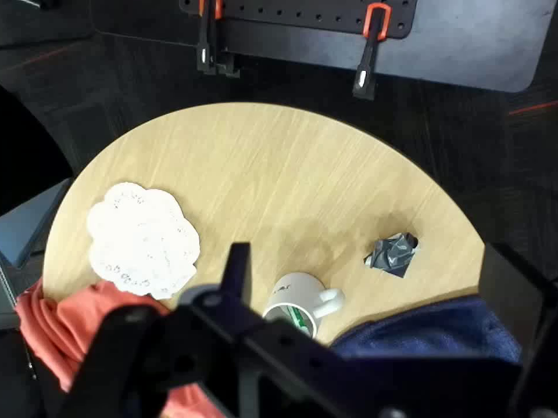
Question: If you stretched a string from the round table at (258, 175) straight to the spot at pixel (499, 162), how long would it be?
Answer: about 1.001 metres

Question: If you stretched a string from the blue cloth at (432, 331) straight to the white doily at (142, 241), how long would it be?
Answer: about 0.535 metres

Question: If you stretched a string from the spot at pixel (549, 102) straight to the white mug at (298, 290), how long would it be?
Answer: about 1.088 metres

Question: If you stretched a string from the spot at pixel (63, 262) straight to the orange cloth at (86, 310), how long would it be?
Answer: about 0.107 metres

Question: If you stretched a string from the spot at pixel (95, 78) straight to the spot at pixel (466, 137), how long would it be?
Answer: about 1.338 metres

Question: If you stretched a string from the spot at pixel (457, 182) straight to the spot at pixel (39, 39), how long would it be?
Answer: about 1.603 metres

